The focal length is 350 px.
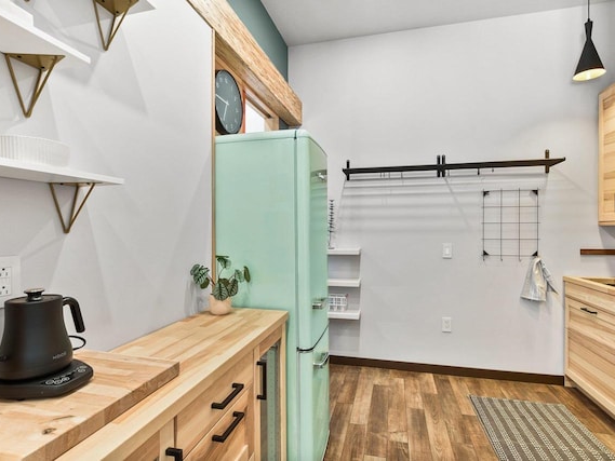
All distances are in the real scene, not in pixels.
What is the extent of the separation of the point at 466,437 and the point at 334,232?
6.27 ft

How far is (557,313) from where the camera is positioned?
299 centimetres

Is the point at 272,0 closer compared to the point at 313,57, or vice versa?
the point at 272,0

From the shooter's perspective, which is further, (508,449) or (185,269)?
(508,449)

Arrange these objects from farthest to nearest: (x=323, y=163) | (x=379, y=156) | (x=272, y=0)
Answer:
(x=379, y=156) → (x=272, y=0) → (x=323, y=163)

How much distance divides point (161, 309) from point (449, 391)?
2418 millimetres

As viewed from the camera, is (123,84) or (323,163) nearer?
(123,84)

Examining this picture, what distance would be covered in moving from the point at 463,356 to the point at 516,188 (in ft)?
5.09

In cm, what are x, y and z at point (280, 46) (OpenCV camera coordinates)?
(-26, -175, 335)

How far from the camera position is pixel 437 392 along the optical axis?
281 centimetres

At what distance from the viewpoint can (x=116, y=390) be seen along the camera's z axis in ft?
2.52

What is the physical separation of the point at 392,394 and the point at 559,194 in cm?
216

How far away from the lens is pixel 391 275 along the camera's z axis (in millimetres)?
3300

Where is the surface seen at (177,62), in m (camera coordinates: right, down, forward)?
(-0.60, -0.79, 1.63)

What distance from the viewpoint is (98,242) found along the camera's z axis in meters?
1.17

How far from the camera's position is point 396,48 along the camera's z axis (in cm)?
332

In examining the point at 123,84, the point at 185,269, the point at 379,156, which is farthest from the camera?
the point at 379,156

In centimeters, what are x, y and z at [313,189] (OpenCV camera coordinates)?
(3, -21, 179)

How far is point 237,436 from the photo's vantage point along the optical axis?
118cm

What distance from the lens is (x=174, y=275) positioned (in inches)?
62.1

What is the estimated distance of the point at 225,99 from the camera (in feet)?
7.28

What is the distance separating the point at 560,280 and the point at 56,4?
3.62m

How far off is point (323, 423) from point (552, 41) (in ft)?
11.4
